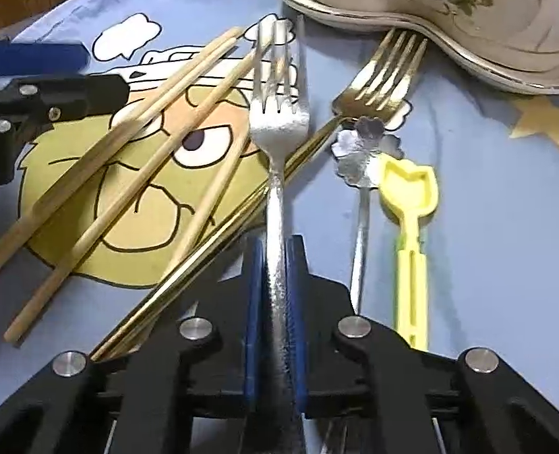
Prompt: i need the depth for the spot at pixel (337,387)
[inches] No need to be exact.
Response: I'd say 3 in.

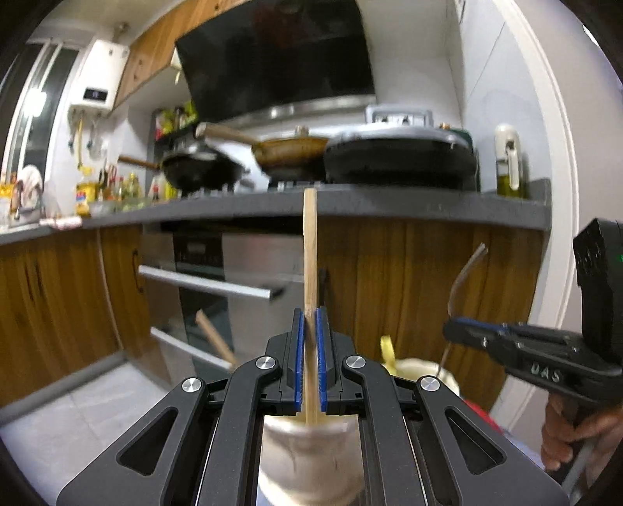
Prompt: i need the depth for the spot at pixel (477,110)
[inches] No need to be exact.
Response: I'd say 20 in.

